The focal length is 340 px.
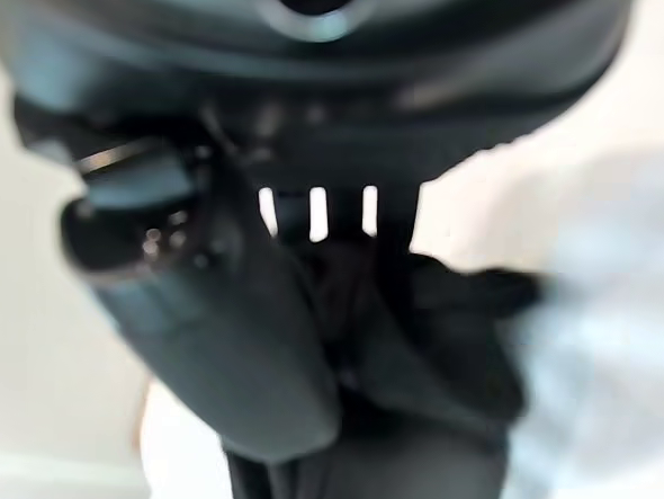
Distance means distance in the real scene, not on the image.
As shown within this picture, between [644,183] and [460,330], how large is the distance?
9.7cm

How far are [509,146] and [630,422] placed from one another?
15.9 centimetres

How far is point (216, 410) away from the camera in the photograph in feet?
0.235

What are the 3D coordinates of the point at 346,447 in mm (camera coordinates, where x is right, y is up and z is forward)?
(5, -66, 110)

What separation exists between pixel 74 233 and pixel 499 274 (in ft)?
0.475

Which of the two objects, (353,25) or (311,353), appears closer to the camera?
(353,25)

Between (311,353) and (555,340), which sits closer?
(311,353)

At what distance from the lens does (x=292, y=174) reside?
69 mm

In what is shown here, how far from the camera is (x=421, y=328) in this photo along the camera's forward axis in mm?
112

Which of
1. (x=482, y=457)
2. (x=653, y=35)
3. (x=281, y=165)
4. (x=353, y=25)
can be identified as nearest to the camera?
(x=353, y=25)

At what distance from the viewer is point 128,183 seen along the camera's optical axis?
5.5 centimetres

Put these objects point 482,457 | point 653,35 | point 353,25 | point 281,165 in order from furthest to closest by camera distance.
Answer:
point 653,35, point 482,457, point 281,165, point 353,25

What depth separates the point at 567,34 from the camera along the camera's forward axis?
0.049m

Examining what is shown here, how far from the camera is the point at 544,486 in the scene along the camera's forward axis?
0.461ft

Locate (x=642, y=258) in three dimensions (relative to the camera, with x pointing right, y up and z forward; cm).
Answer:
(11.8, -0.3, 12.6)

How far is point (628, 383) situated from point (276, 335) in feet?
0.443

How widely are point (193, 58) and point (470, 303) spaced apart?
108 millimetres

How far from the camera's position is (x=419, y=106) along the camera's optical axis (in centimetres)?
5.5

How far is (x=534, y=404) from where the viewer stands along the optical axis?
0.154 m

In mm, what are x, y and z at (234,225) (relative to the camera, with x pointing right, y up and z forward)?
(-17, 4, 61)

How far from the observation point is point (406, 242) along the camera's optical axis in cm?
11.7

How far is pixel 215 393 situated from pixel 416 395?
0.061m
